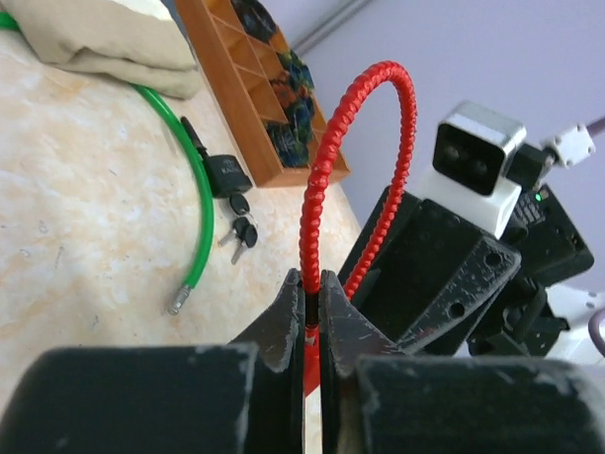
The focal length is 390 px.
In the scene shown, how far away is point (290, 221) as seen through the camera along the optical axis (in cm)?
58.5

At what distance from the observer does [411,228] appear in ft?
0.733

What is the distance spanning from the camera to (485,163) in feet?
0.682

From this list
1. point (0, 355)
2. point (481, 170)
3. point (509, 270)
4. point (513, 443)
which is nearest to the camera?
point (513, 443)

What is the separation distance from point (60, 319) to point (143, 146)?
20.4cm

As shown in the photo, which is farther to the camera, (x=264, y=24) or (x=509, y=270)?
(x=264, y=24)

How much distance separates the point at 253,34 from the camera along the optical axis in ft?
2.141

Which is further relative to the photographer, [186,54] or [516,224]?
[186,54]

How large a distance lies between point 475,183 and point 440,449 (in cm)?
21.6

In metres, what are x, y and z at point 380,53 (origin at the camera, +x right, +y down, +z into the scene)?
(0.164, -0.366, 0.811)

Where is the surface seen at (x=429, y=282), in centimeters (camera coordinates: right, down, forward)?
(6.9, 3.0, 20.8)

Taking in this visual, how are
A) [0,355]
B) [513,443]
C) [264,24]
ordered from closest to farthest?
[513,443]
[0,355]
[264,24]

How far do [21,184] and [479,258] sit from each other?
0.324m

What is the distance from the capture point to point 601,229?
25.28 inches

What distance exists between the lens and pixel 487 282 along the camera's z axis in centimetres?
19.4

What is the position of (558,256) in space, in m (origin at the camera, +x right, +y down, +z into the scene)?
(0.175, 0.020, 0.258)

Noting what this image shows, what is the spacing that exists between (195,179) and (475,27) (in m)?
0.616

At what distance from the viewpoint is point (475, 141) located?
0.670ft

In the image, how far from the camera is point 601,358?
1.020ft

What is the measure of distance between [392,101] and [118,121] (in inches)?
22.70

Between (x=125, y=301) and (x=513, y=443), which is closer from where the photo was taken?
(x=513, y=443)

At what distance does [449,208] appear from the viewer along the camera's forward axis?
0.229 m

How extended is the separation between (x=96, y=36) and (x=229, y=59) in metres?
0.217
